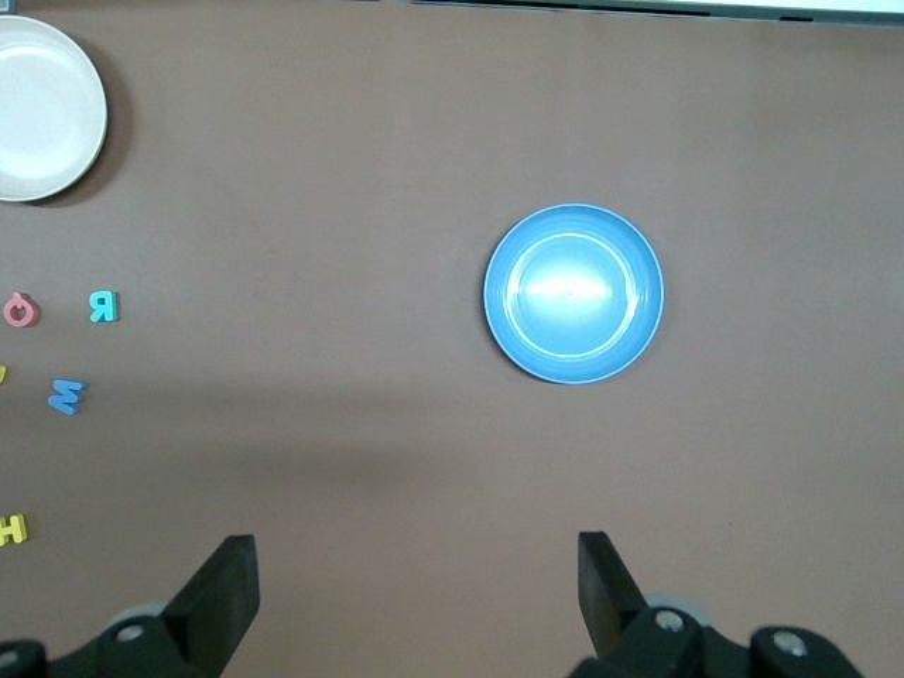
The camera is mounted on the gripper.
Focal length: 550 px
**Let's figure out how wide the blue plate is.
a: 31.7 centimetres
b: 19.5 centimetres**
b

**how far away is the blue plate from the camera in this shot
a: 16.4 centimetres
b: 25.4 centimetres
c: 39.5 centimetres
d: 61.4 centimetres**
d

